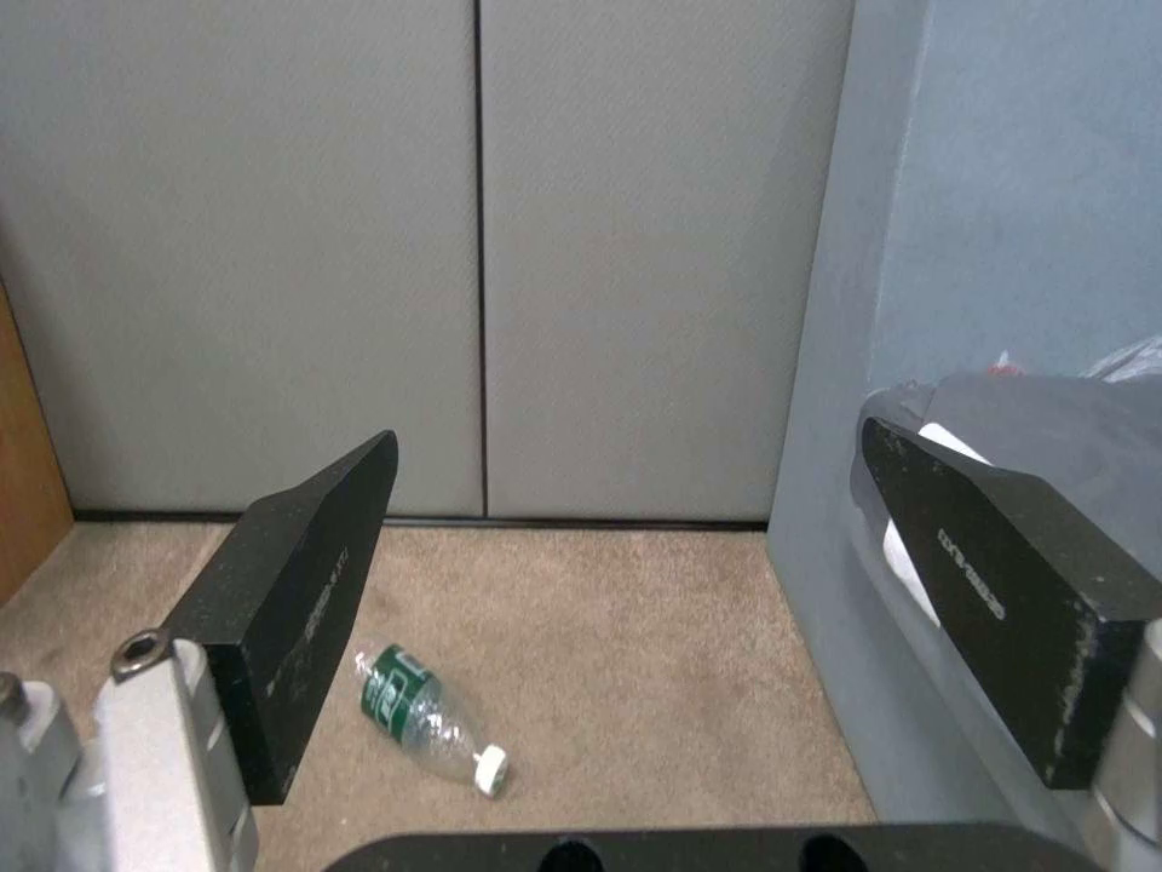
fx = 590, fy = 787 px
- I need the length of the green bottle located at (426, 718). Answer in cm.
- 20.5 cm
